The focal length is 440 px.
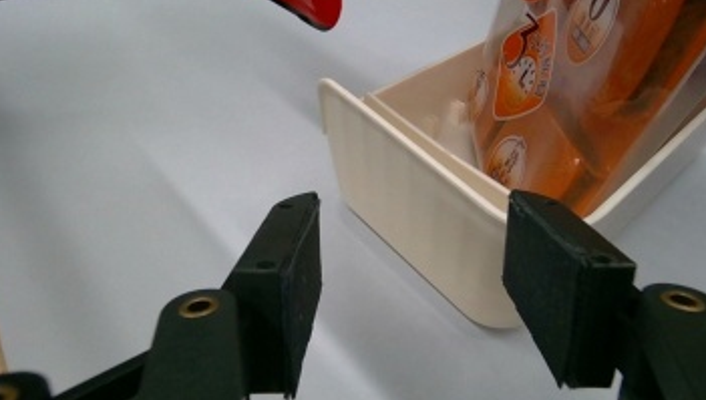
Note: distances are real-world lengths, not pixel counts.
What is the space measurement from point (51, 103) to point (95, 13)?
16.9 centimetres

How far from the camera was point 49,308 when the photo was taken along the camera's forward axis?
0.755 feet

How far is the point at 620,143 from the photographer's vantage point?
15.8 cm

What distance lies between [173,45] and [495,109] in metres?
0.320

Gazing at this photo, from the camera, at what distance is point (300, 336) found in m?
0.081

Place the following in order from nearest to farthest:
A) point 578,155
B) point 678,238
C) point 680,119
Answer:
point 680,119
point 578,155
point 678,238

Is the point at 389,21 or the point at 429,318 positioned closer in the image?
the point at 429,318

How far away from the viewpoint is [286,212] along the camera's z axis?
0.093 metres

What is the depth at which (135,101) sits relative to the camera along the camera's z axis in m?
0.356

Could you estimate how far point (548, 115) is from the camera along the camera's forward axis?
0.191 metres

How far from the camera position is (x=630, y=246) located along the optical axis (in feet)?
0.758

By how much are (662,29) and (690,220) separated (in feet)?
0.518

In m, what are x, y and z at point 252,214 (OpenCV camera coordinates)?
(-0.059, 0.008, 0.265)

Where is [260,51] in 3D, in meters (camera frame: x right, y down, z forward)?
(-0.084, -0.136, 0.401)

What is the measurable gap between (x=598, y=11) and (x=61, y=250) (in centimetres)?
29.4

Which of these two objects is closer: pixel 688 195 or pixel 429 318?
pixel 429 318

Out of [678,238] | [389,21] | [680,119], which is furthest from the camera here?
[389,21]

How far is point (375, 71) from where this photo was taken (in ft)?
1.198

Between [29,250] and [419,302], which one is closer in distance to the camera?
[419,302]

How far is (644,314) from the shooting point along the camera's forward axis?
0.062 m

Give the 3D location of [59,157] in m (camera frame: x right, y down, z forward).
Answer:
(-0.204, -0.029, 0.314)

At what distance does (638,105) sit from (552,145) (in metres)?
0.041

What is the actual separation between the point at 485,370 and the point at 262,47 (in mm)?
336
